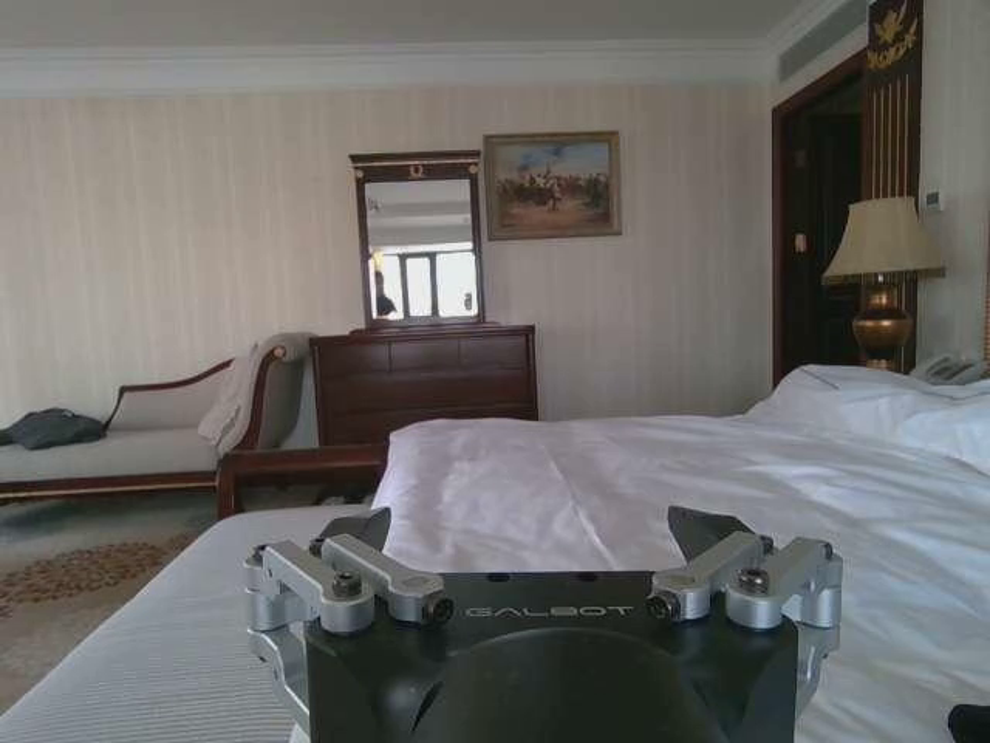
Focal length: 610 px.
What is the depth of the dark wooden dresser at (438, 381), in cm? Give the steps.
Real size: about 114.1 cm
Edges: (316, 390), (535, 374)
Size in pixels = sqrt((535 - 316)^2 + (390 - 374)^2) = 220 px
Distance = focal length * real size / size in pixels = 610 * 114.1 / 220 = 316.4 cm
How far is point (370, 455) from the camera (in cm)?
169.8
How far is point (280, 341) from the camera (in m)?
2.864
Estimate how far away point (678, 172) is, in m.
3.674
